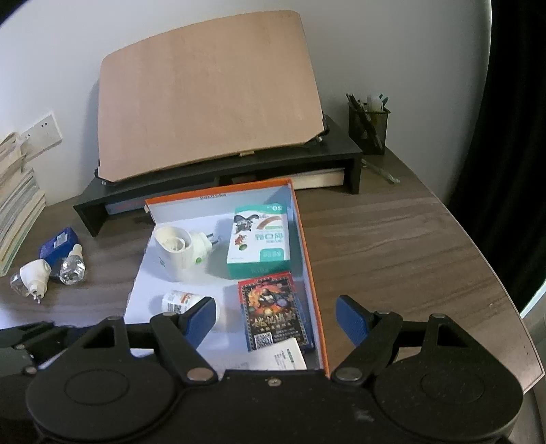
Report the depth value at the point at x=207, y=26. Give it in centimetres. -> Looks like 32 centimetres.
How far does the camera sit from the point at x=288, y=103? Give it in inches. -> Roughly 14 inches from the viewpoint.
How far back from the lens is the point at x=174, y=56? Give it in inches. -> The point at x=174, y=56 sits about 13 inches away.
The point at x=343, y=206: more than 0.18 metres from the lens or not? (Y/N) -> Y
